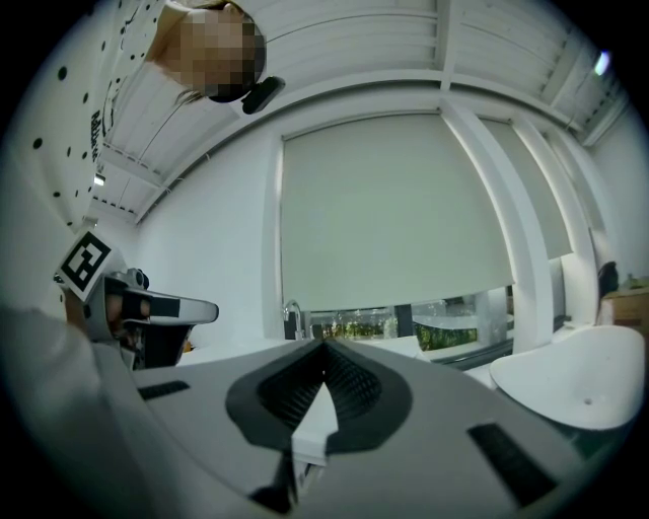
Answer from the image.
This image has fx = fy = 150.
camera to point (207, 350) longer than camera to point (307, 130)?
nope
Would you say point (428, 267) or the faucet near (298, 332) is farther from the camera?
point (428, 267)
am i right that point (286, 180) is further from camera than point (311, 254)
yep
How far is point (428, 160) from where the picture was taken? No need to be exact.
85 centimetres
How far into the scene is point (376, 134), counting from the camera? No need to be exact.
99 centimetres
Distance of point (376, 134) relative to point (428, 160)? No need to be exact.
47 centimetres
